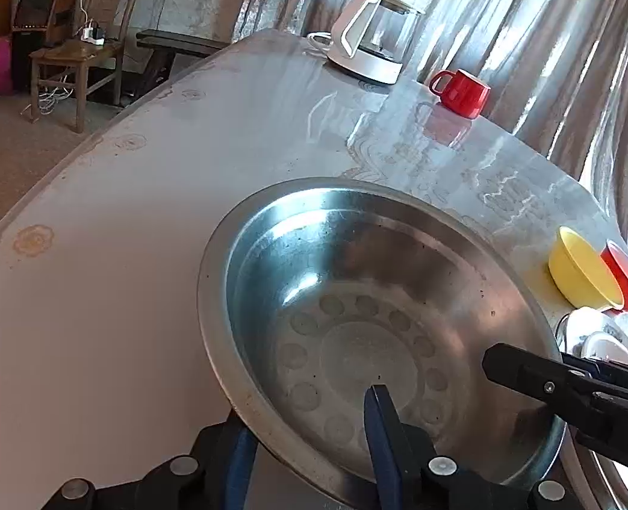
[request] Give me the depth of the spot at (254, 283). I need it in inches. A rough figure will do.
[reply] 6 in
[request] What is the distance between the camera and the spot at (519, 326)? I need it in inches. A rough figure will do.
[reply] 7 in
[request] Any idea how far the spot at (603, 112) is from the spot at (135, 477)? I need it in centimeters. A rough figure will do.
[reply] 211 cm
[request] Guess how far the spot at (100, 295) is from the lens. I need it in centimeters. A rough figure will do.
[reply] 16 cm
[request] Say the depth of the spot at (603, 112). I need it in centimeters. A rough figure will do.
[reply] 133 cm
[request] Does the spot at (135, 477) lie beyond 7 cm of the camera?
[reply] yes
